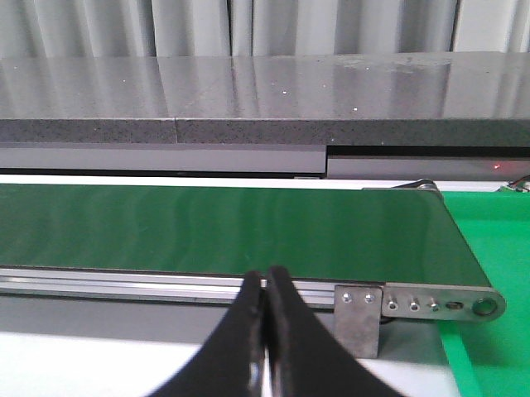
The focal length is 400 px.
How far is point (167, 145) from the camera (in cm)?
61.6
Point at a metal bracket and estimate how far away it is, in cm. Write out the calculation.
Pixel: (358, 302)
Endpoints: (335, 320), (380, 322)
Size in the image = √((380 - 335)² + (322 - 320)²) = 45 px
Real size ≈ 3.2 cm
Distance = focal length · real size / size in the image = 400 · 3.2 / 45 = 28.4 cm
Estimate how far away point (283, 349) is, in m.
0.076
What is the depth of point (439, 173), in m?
0.583
